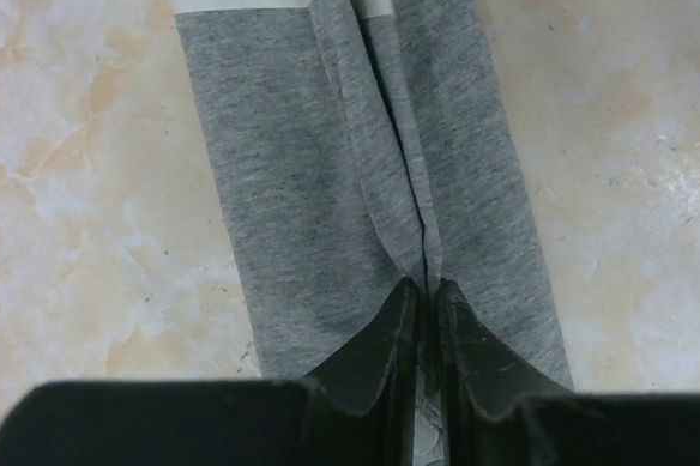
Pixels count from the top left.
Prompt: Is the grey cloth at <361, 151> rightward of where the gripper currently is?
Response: No.

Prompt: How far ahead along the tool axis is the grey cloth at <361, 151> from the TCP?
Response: Roughly 1 in.

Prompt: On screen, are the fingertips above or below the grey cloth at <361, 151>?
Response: Below.

